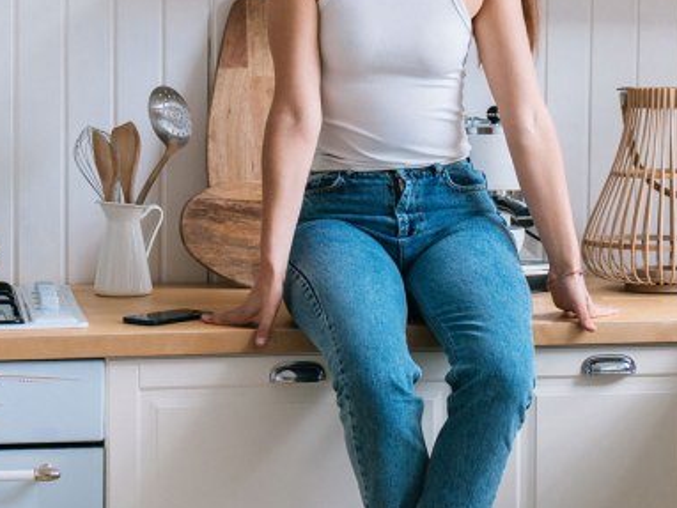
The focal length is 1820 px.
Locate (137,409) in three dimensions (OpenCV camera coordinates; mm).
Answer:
(-276, 214, 2491)

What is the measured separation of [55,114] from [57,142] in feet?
0.15

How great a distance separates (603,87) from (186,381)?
102cm

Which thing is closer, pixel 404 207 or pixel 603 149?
pixel 404 207

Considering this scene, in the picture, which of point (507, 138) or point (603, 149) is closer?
point (507, 138)

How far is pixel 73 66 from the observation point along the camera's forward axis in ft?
9.72

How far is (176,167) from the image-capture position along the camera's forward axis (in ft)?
9.83

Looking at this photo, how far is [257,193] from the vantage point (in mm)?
2890

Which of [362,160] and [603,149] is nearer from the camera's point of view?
[362,160]

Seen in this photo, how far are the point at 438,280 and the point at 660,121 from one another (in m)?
0.63

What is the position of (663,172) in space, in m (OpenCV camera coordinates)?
(0.52, -0.13, 2.88)

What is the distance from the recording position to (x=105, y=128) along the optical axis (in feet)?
9.78

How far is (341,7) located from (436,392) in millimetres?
554

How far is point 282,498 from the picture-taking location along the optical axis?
2538 mm

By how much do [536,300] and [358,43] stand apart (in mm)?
499

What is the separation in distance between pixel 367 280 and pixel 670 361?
0.50 metres

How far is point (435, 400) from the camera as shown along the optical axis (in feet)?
8.39

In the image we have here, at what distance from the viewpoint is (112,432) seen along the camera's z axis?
97.9 inches

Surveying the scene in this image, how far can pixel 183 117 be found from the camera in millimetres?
2858

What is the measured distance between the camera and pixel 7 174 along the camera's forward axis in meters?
2.96

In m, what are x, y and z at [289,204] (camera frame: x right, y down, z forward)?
(-0.07, -0.07, 2.49)
